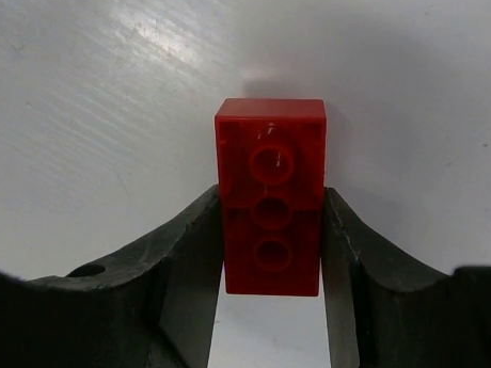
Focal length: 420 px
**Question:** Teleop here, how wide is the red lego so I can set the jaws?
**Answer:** 0.032 meters

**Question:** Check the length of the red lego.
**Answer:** 0.067 meters

